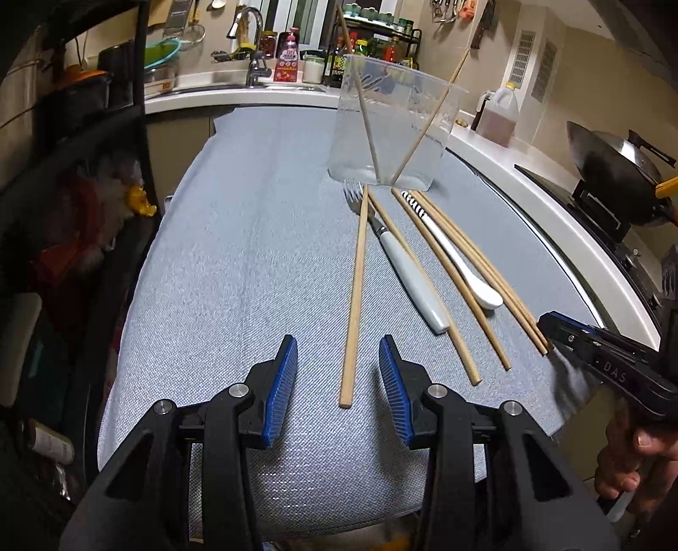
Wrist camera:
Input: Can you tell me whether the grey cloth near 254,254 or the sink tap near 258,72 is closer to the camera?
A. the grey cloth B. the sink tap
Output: A. the grey cloth
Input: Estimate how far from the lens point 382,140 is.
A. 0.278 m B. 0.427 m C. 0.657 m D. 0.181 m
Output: A. 0.278 m
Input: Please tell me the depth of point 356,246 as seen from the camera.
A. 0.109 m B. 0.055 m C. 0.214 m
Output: C. 0.214 m
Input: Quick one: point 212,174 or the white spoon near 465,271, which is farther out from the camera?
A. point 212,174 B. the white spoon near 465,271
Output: A. point 212,174
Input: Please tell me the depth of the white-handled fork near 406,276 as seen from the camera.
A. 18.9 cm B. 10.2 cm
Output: A. 18.9 cm
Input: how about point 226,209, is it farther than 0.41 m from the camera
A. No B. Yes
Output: A. No
